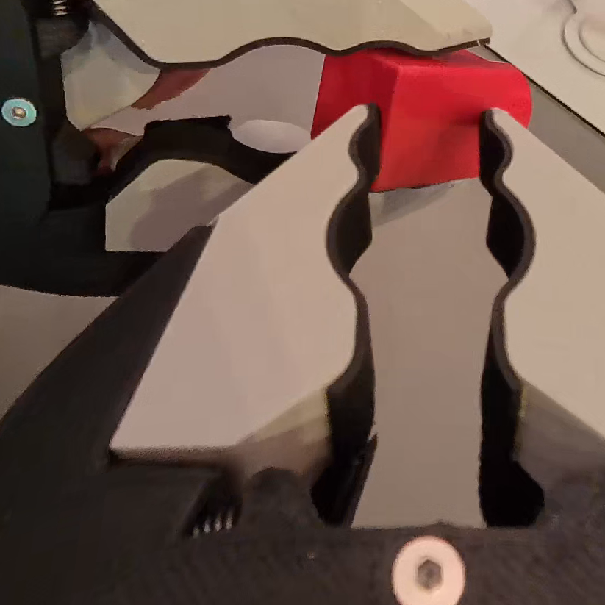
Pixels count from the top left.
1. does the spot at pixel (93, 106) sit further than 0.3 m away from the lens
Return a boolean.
false
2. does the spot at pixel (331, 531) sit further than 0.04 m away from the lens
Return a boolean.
true
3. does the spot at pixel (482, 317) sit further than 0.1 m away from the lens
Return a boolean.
true
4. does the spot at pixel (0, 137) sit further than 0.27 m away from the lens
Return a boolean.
false
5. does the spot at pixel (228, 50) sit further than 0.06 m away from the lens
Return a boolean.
true
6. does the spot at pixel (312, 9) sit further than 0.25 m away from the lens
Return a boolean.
false
